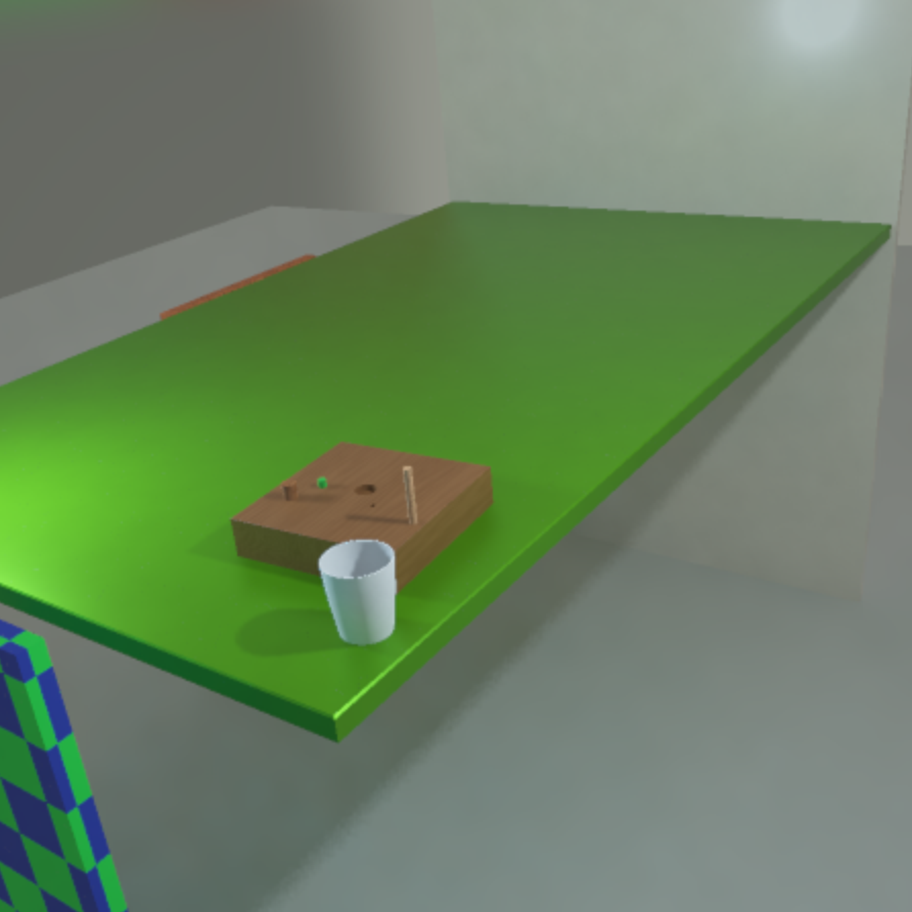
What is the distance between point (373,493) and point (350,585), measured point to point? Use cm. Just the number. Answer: 23
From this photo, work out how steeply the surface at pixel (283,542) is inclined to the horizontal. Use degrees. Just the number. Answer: 89
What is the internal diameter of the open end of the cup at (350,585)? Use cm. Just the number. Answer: 7
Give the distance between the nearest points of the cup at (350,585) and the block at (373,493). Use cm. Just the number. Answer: 3
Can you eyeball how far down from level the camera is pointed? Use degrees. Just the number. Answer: 25
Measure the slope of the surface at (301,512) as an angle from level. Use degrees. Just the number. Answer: 0
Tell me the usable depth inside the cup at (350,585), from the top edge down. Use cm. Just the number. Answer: 7
